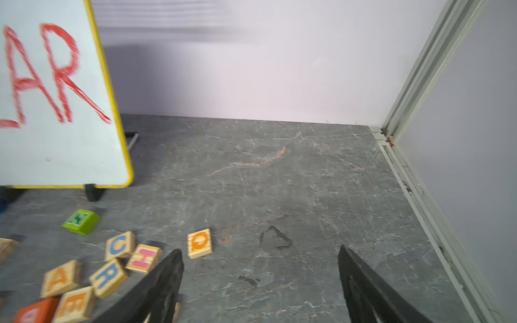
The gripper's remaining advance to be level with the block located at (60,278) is 79 mm.
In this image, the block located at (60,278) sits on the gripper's left.
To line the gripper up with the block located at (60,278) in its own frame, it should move 258 mm left and 146 mm down.
